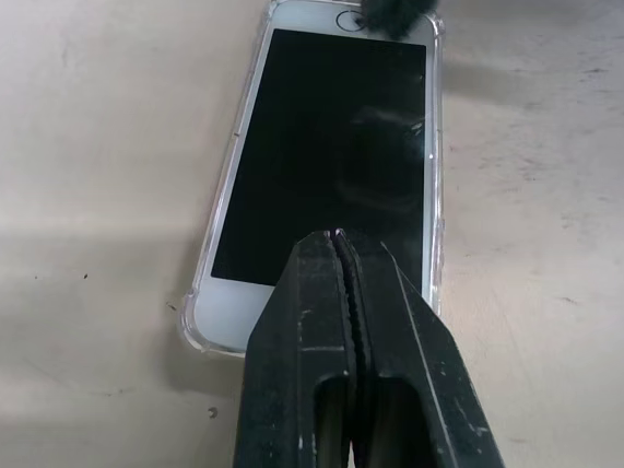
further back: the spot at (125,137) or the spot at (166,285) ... The spot at (125,137).
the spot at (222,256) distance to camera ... 10.6cm.
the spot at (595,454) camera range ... 9.2cm.
